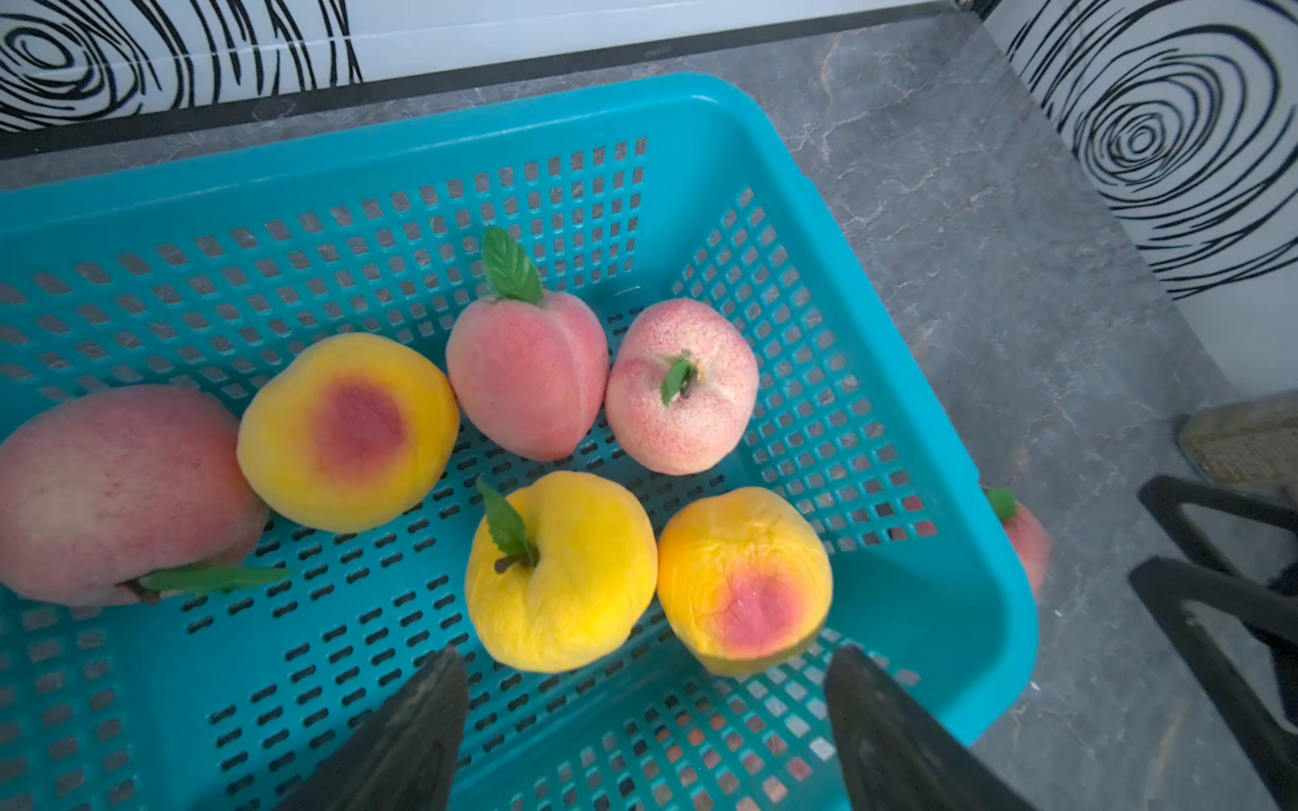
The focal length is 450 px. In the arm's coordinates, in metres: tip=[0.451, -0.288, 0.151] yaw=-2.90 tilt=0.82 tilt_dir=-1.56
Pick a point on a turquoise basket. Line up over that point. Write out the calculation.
Turquoise basket: pixel (178, 272)
Where the gripper would land: (598, 629)
Offset right in the image ≈ -0.151 m
Offset up in the image ≈ 0.112 m
Image right, in the arm's axes = (cos(yaw), sin(yaw)) = (cos(-2.90), sin(-2.90)) = (-0.971, -0.239)
Image up, in the arm's axes = (-sin(yaw), cos(yaw)) = (0.239, -0.971)
Move = offset right × image right + offset up × image up = -0.151 × (-0.971, -0.239) + 0.112 × (0.239, -0.971) = (0.173, -0.073) m
Target = tip + move = (0.451, -0.288) + (0.173, -0.073) = (0.624, -0.361) m
Length of the move = √(0.173² + (-0.073)²) = 0.188 m
Lined up before the move (within 0.02 m)? 0.188 ≥ 0.02, so no
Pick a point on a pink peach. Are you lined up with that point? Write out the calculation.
Pink peach: pixel (678, 434)
Where the gripper would land: (598, 629)
Offset right in the image ≈ 0.035 m
Offset up in the image ≈ 0.071 m
Image right, in the arm's axes = (cos(yaw), sin(yaw)) = (cos(-2.90), sin(-2.90)) = (-0.971, -0.239)
Image up, in the arm's axes = (-sin(yaw), cos(yaw)) = (0.239, -0.971)
Move = offset right × image right + offset up × image up = 0.035 × (-0.971, -0.239) + 0.071 × (0.239, -0.971) = (-0.017, -0.077) m
Target = tip + move = (0.451, -0.288) + (-0.017, -0.077) = (0.434, -0.365) m
Length of the move = √((-0.017)² + (-0.077)²) = 0.079 m
Lined up (within 0.02 m)? 0.079 ≥ 0.02, so no
